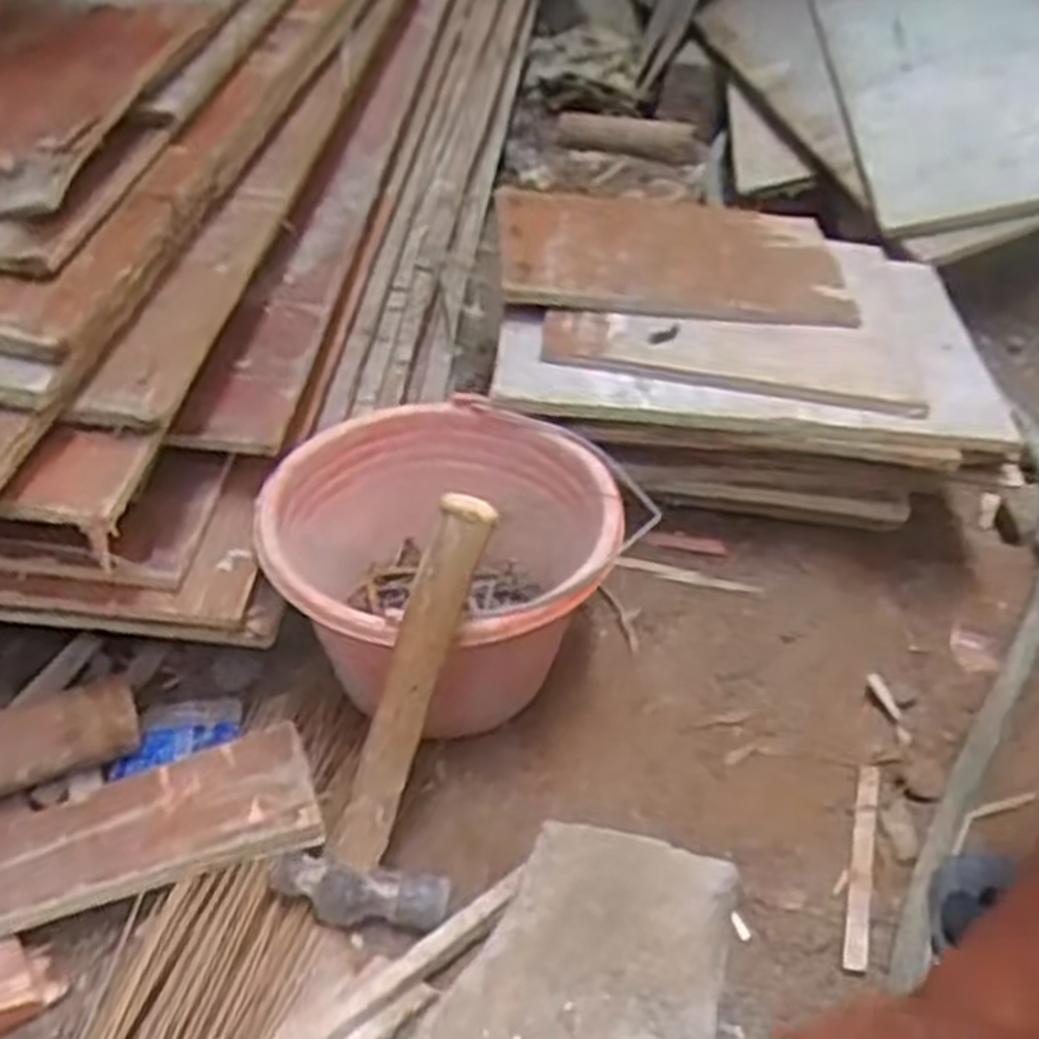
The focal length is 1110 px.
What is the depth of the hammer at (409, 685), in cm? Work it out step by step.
Opposite edges: (497, 513), (314, 911)
Real size across the view ≈ 26.8 cm
Size in the image = √((497 − 314)² + (911 − 513)²) = 438 px
Depth = focal length × real size ÷ size in the image = 1110 × 26.8 ÷ 438 = 67.9 cm
